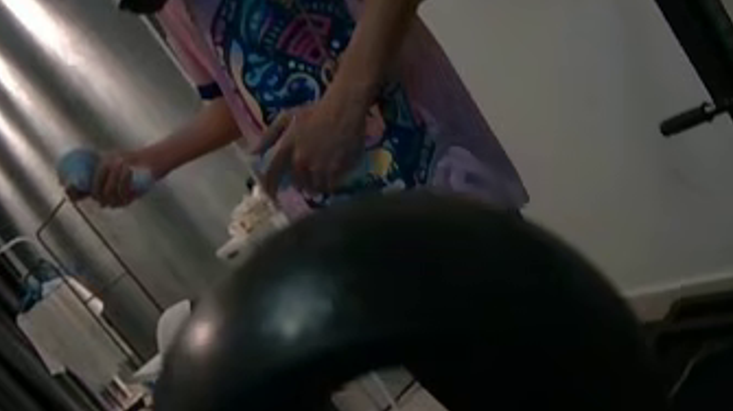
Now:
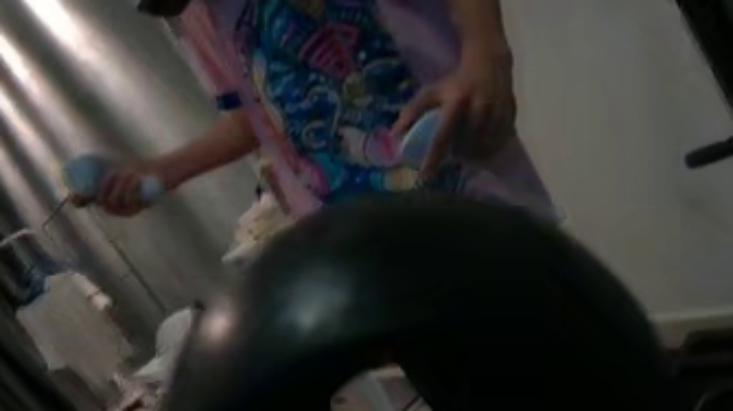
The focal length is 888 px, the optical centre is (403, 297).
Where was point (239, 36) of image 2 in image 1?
[217, 30]
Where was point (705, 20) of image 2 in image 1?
out of view
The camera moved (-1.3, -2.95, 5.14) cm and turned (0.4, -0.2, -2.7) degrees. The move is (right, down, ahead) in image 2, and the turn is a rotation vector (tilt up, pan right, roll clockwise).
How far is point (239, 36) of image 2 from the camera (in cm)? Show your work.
Match in image 1: (217, 30)
Lens distortion: small
Corrected for the turn = (217, 30) rotated by (-0.4, 0.2, 2.7) degrees = (233, 29)
Disparity in y = 29 - 36 = -7 px, too small to triangulate
Estimated depth ~ 103.5 cm
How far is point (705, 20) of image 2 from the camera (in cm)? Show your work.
Match in image 1: out of view, so can't triangulate
Estimated depth ~ 144.9 cm
